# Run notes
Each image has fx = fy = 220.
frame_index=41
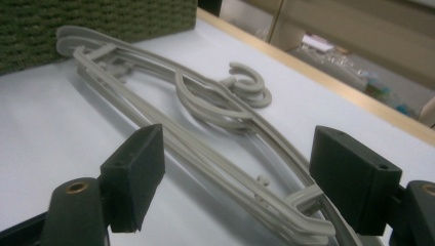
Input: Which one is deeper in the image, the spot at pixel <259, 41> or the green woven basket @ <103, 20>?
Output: the spot at pixel <259, 41>
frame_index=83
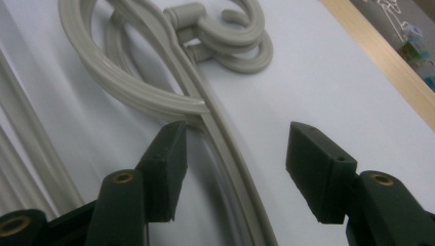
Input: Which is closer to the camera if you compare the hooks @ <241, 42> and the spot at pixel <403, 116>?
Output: the hooks @ <241, 42>
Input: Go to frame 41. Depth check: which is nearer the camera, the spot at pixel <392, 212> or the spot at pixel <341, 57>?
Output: the spot at pixel <392, 212>
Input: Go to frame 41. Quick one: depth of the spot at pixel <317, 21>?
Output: ~154.8 cm
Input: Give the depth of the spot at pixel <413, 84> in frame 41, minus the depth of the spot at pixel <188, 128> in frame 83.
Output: 184.7 cm
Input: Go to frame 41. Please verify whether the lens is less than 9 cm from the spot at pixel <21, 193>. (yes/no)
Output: no
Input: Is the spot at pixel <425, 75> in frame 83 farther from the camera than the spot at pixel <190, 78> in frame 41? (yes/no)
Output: yes
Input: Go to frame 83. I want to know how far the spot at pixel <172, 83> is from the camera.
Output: ~16.0 cm
